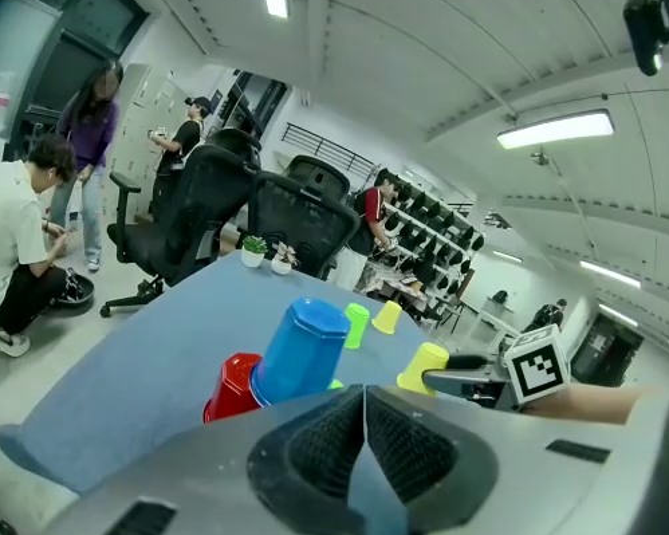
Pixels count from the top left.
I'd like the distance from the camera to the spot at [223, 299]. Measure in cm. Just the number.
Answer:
38.3
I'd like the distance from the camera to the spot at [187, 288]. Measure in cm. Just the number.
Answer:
35.6
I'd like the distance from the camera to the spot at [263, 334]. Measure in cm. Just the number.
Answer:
33.8
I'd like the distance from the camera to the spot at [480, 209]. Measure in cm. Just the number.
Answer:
312.7
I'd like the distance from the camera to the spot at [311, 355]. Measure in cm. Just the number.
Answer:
12.9
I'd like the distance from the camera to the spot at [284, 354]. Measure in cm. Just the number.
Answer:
13.2
